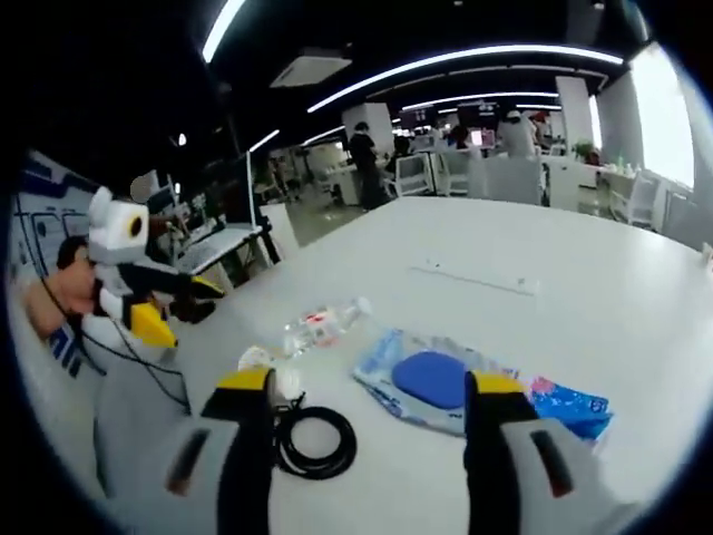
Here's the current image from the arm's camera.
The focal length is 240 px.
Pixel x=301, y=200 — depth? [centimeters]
529.5

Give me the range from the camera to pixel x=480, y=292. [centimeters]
41.3

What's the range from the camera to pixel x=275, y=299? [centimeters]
56.5

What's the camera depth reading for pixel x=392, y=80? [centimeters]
399.9

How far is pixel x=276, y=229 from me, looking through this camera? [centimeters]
207.6

